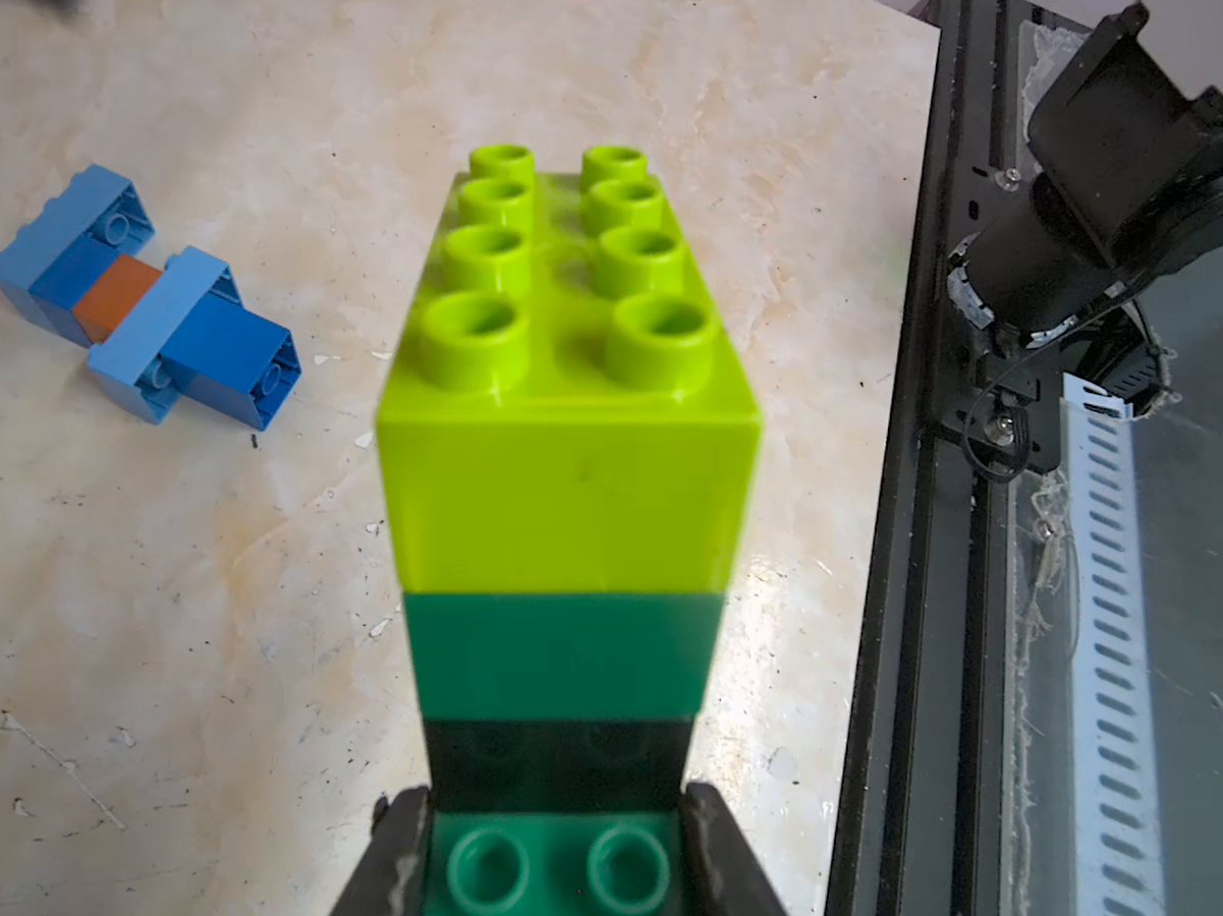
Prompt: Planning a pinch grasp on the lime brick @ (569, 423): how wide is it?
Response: 3.1 cm

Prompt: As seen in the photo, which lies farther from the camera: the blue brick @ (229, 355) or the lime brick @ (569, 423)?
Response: The blue brick

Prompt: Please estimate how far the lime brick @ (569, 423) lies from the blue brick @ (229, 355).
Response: 24.9 cm

